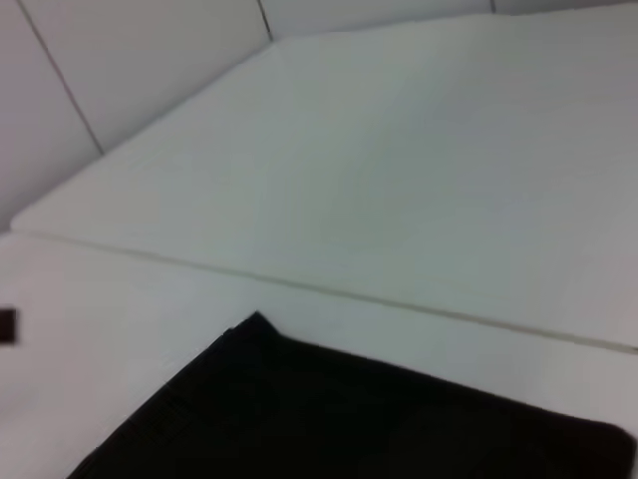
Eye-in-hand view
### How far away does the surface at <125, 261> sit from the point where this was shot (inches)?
approximately 22.8 in

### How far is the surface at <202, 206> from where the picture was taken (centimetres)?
approximately 63.0 cm

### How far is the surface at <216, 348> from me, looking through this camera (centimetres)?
approximately 42.4 cm

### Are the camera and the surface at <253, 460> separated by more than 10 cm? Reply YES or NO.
YES

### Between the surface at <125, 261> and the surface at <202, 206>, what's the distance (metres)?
approximately 0.099 m

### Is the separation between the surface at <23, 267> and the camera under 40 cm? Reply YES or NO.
NO

